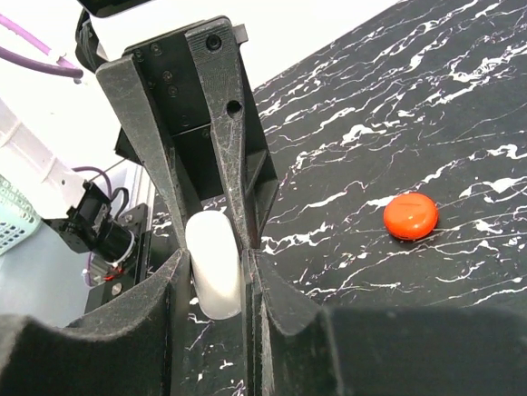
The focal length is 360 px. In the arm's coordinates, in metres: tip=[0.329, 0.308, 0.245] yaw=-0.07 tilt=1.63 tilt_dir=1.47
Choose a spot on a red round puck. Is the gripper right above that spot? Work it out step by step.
Red round puck: pixel (409, 216)
Where the gripper would land: (220, 257)
Offset right in the image ~ 0.087 m
Offset up in the image ~ 0.139 m
Image right, in the arm's axes = (cos(yaw), sin(yaw)) = (cos(-0.07), sin(-0.07)) = (0.998, -0.070)
Image up, in the arm's axes = (-sin(yaw), cos(yaw)) = (0.070, 0.998)
Move = offset right * image right + offset up * image up = 0.087 * (0.998, -0.070) + 0.139 * (0.070, 0.998) = (0.097, 0.133) m
Goal = tip + move = (0.329, 0.308) + (0.097, 0.133) = (0.426, 0.441) m
Distance to move = sqrt(0.097**2 + 0.133**2) = 0.165 m
Lined up (within 0.02 m)? 0.165 >= 0.02, so no
